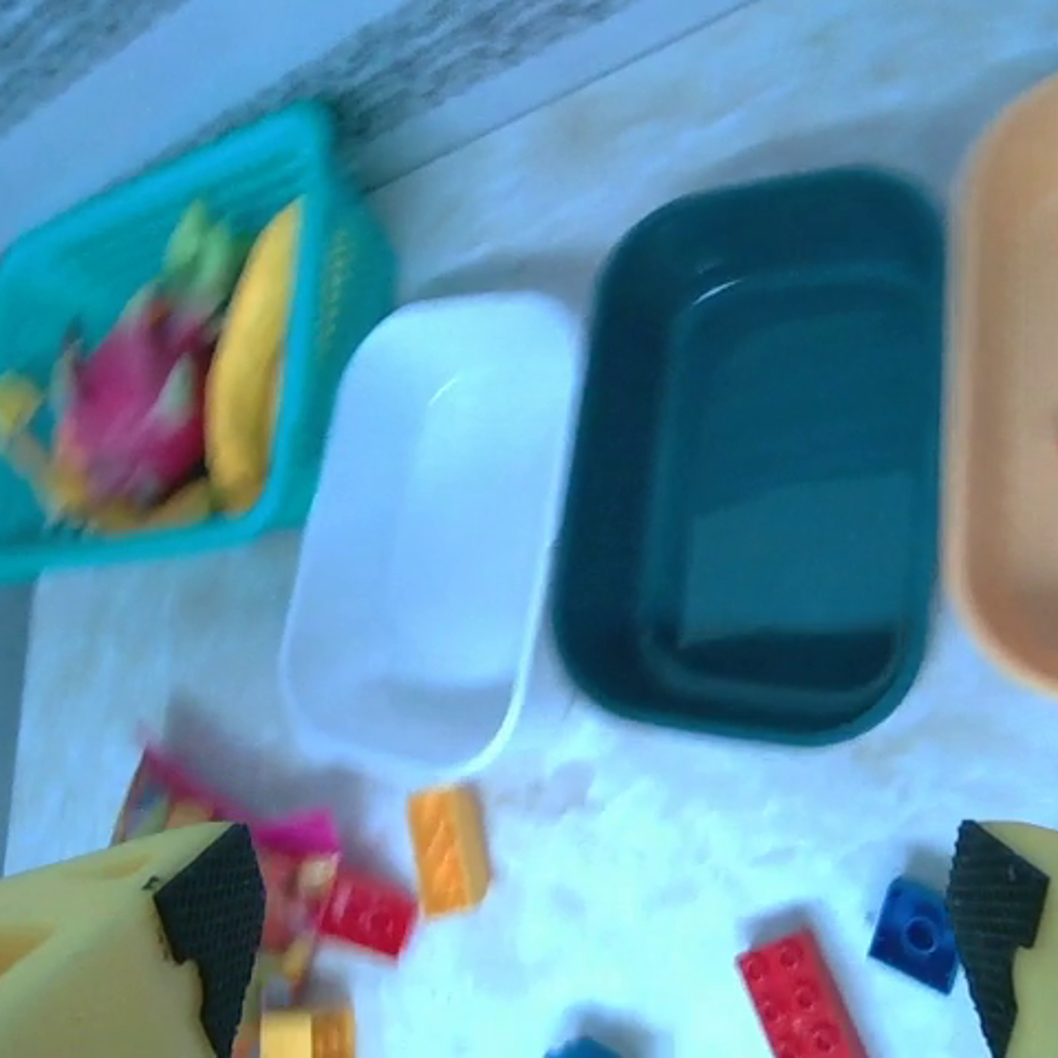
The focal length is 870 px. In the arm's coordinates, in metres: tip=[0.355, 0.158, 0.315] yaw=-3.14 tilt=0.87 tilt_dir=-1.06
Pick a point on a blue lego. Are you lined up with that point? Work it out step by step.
Blue lego: at (913, 942)
Going straight down, the gripper lands at: (983, 806)
Offset right in the picture ≈ -0.028 m
Offset up in the picture ≈ -0.051 m
Picture right, in the arm's axes = (cos(yaw), sin(yaw)) = (cos(-3.14), sin(-3.14)) = (-1.000, -0.002)
Picture up, in the arm's axes = (-sin(yaw), cos(yaw)) = (0.002, -1.000)
Move = offset right * picture right + offset up * picture up = -0.028 * (-1.000, -0.002) + (-0.051) * (0.002, -1.000) = (0.028, 0.051) m
New position = tip + move = (0.355, 0.158) + (0.028, 0.051) = (0.383, 0.209) m
Distance to move = sqrt(0.028^2 + 0.051^2) = 0.058 m
Lined up (within 0.02 m)? 0.058 >= 0.02, so no
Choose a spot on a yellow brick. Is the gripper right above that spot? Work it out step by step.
Yellow brick: at (441, 816)
Going straight down, the gripper lands at: (983, 806)
Offset right in the picture ≈ -0.259 m
Offset up in the picture ≈ -0.006 m
Picture right, in the arm's axes = (cos(yaw), sin(yaw)) = (cos(-3.14), sin(-3.14)) = (-1.000, -0.002)
Picture up, in the arm's axes = (-sin(yaw), cos(yaw)) = (0.002, -1.000)
Move = offset right * picture right + offset up * picture up = -0.259 * (-1.000, -0.002) + (-0.006) * (0.002, -1.000) = (0.259, 0.007) m
New position = tip + move = (0.355, 0.158) + (0.259, 0.007) = (0.614, 0.165) m
Distance to move = sqrt(0.259^2 + 0.007^2) = 0.259 m
Lined up (within 0.02 m)? 0.259 >= 0.02, so no
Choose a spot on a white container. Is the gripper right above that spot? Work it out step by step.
White container: at (433, 523)
Going straight down, the gripper lands at: (983, 806)
Offset right in the picture ≈ -0.288 m
Offset up in the picture ≈ 0.161 m
Picture right, in the arm's axes = (cos(yaw), sin(yaw)) = (cos(-3.14), sin(-3.14)) = (-1.000, -0.002)
Picture up, in the arm's axes = (-sin(yaw), cos(yaw)) = (0.002, -1.000)
Move = offset right * picture right + offset up * picture up = -0.288 * (-1.000, -0.002) + 0.161 * (0.002, -1.000) = (0.288, -0.160) m
New position = tip + move = (0.355, 0.158) + (0.288, -0.160) = (0.643, -0.002) m
Distance to move = sqrt(0.288^2 + (-0.160)^2) = 0.329 m
Lined up (within 0.02 m)? 0.329 >= 0.02, so no
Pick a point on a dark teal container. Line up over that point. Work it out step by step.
Dark teal container: at (746, 589)
Going straight down, the gripper lands at: (983, 806)
Offset right in the picture ≈ -0.094 m
Offset up in the picture ≈ 0.099 m
Picture right, in the arm's axes = (cos(yaw), sin(yaw)) = (cos(-3.14), sin(-3.14)) = (-1.000, -0.002)
Picture up, in the arm's axes = (-sin(yaw), cos(yaw)) = (0.002, -1.000)
Move = offset right * picture right + offset up * picture up = -0.094 * (-1.000, -0.002) + 0.099 * (0.002, -1.000) = (0.094, -0.099) m
New position = tip + move = (0.355, 0.158) + (0.094, -0.099) = (0.449, 0.059) m
Distance to move = sqrt(0.094^2 + (-0.099)^2) = 0.137 m
Lined up before moving (within 0.02 m)? 0.137 >= 0.02, so no
